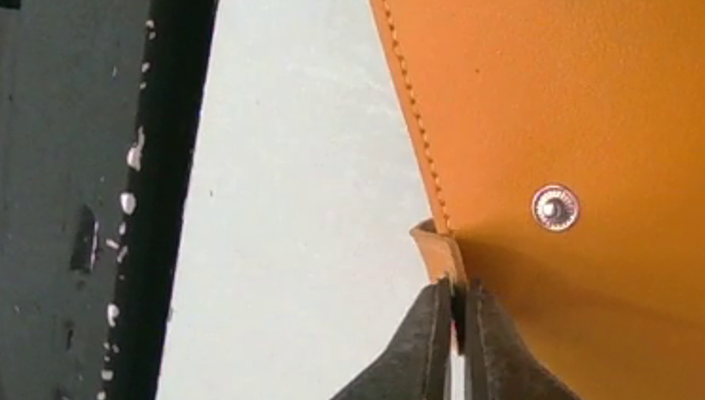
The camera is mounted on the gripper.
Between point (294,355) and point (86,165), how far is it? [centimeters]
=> 7.2 centimeters.
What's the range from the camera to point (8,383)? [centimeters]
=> 25.3 centimeters.
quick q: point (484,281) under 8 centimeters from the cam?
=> No.
